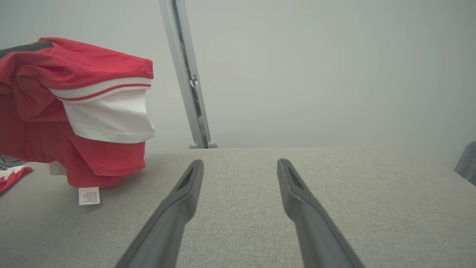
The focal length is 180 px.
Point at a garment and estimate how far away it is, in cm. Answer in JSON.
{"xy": [92, 63], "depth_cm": 22.6}
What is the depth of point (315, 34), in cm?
53.0
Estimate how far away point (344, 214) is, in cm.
22.8
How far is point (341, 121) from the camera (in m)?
0.641
